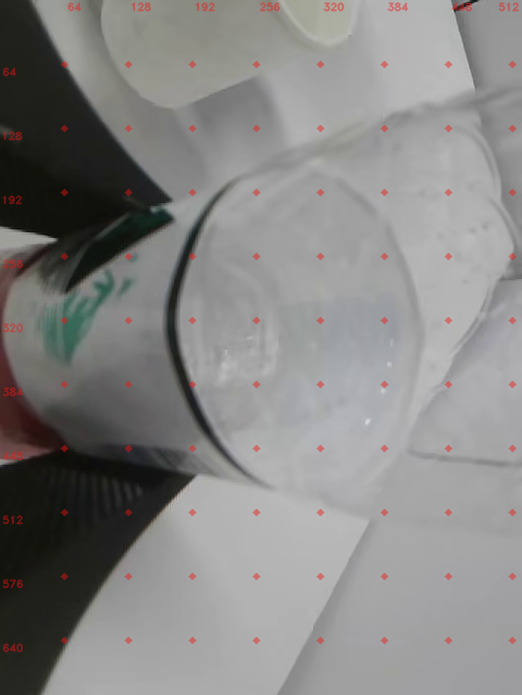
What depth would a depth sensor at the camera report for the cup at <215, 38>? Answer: 23.4 centimetres
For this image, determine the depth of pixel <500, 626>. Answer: 30.4 centimetres
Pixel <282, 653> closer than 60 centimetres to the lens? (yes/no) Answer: Yes
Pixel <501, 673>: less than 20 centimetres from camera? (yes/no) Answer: No
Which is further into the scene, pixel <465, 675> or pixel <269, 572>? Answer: Pixel <269, 572>
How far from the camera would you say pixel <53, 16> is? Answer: 24.0 centimetres
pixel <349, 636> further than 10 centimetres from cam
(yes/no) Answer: Yes
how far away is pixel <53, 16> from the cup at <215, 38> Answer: 7.5 centimetres
